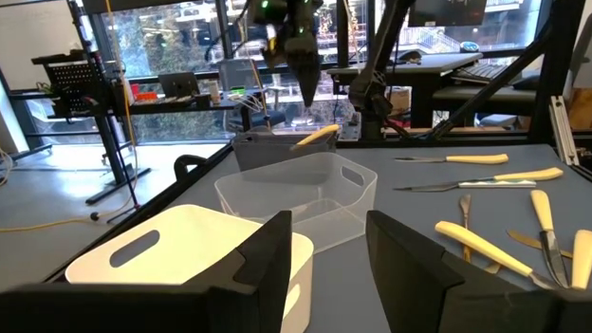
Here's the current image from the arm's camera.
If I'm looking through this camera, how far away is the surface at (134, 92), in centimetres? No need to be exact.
The surface at (134, 92) sits about 236 cm away.
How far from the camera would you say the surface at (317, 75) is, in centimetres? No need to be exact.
Estimated at 57 cm.
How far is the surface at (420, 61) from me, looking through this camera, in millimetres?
I'd estimate 1163 mm.
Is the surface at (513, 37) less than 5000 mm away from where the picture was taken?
yes
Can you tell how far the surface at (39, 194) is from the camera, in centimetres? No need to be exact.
That's 286 cm.
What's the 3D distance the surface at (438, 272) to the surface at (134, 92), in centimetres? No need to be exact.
Estimated: 269 cm.
